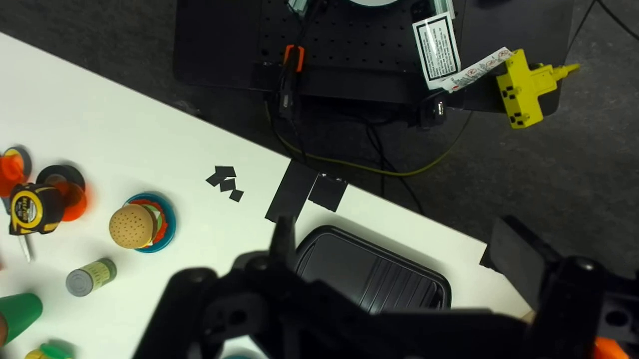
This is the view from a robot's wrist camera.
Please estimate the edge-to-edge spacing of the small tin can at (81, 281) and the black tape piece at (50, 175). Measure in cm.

~12 cm.

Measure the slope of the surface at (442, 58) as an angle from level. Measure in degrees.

~15 degrees.

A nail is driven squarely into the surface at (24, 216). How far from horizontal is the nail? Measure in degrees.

~82 degrees.

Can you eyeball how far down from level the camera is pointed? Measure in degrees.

~85 degrees.

